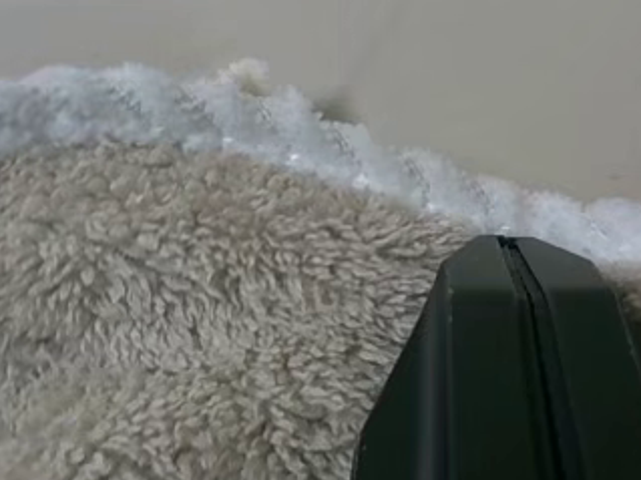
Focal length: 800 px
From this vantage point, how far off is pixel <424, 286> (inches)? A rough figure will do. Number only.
4
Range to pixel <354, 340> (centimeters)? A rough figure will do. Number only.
9
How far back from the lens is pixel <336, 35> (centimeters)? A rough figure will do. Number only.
14
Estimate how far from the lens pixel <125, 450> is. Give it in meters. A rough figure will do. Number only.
0.08
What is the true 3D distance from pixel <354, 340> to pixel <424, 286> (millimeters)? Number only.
11
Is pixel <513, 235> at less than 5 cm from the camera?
no
